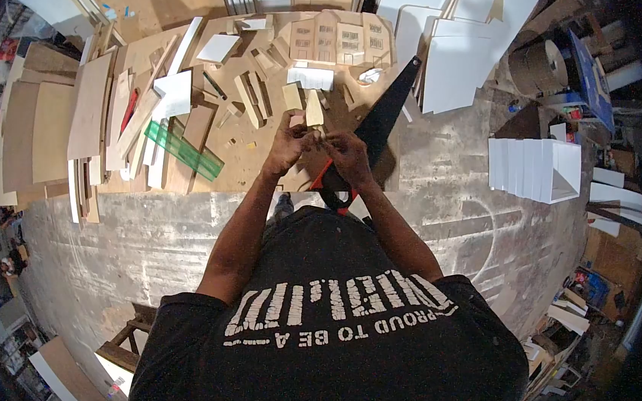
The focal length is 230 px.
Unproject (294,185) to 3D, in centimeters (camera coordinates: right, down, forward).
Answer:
(-6.9, -4.0, 60.2)

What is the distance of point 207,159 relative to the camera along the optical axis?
22.52 inches

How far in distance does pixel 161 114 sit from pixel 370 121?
0.577 metres

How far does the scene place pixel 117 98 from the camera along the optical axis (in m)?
0.484

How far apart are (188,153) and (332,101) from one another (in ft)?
1.345

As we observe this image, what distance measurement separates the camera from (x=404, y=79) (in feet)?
1.897

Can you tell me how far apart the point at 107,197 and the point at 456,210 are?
2.909m

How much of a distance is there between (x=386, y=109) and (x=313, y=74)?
22.1cm

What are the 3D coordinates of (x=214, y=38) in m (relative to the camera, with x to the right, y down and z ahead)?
(-0.289, -0.451, 0.483)

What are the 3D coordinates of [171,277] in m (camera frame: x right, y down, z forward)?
(-1.188, 0.634, 1.523)

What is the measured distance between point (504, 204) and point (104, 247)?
3779mm

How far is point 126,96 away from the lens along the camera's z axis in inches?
19.00

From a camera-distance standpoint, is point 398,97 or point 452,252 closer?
point 398,97

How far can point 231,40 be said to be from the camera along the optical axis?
0.468m

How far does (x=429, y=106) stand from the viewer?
1.328 meters

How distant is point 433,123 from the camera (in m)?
1.407

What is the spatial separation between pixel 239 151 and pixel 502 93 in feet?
6.886

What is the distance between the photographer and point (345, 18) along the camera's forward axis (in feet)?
1.715

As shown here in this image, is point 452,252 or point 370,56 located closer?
point 370,56

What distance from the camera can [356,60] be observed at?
543 mm
